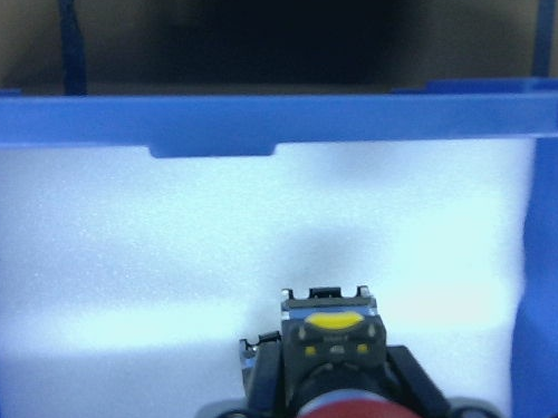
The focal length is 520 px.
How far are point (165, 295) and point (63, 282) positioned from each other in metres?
0.05

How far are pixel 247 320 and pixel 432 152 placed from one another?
12.4cm

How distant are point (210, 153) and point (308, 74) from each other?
0.464ft

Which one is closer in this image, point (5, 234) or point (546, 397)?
point (5, 234)

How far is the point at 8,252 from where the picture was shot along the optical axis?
0.24 m

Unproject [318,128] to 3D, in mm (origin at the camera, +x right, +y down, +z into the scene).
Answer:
(10, -20, 126)

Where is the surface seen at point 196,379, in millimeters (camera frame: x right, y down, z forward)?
(-41, 85, 262)

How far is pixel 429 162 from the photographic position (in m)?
0.25

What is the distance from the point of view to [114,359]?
0.838ft

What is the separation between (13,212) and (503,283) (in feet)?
0.79

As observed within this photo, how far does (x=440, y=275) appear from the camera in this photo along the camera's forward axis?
10.38 inches

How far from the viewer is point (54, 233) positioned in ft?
0.79

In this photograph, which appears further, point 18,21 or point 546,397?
point 546,397

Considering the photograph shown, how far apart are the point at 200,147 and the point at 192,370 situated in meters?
0.17

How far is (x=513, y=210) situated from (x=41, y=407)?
9.95 inches

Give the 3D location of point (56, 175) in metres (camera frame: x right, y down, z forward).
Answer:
(-0.100, -0.015, 0.236)

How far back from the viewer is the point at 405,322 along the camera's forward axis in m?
0.27

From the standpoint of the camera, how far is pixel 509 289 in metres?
0.27

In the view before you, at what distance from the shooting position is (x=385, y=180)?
25.1cm

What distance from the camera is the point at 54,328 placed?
249 mm
